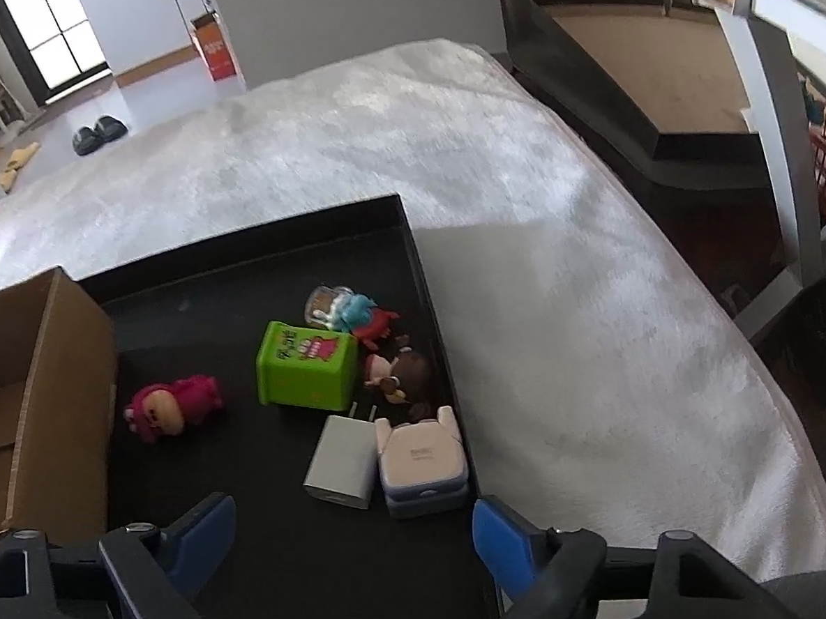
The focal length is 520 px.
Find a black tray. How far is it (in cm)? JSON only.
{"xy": [284, 574], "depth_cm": 27.1}
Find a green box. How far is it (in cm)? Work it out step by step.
Location: (307, 364)
Edge pixels: (256, 360), (358, 377)
Span in the image = sqrt((358 - 256)^2 + (377 - 360)^2) = 103 px
Real span: about 6.1 cm
Distance = focal length * real span / span in the image = 520 * 6.1 / 103 = 30.8 cm
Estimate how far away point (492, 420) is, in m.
0.293
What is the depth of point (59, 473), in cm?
25.8
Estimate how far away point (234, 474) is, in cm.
31.2
